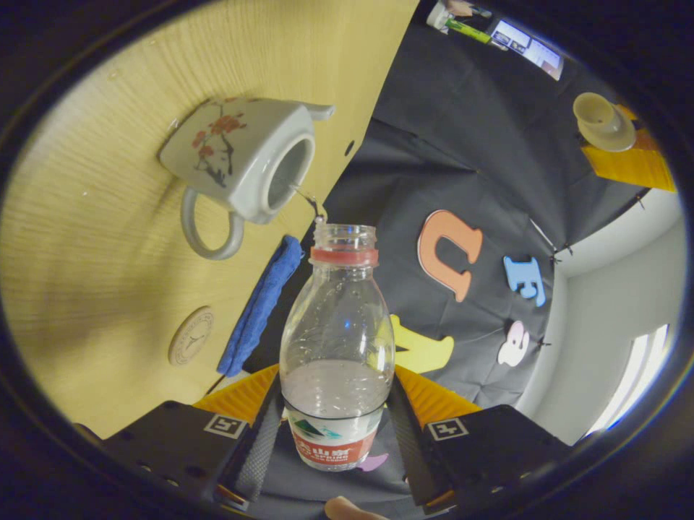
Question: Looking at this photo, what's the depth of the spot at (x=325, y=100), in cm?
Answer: ~25.1 centimeters

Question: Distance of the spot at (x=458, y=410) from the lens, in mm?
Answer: ~78 millimeters

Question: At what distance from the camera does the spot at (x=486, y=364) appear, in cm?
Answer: ~75.9 centimeters

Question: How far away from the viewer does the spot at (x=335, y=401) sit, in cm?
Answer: ~9.7 centimeters

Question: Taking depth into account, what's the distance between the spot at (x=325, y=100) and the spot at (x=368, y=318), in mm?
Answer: ~322 millimeters

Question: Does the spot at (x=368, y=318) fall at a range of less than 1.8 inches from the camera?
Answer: no

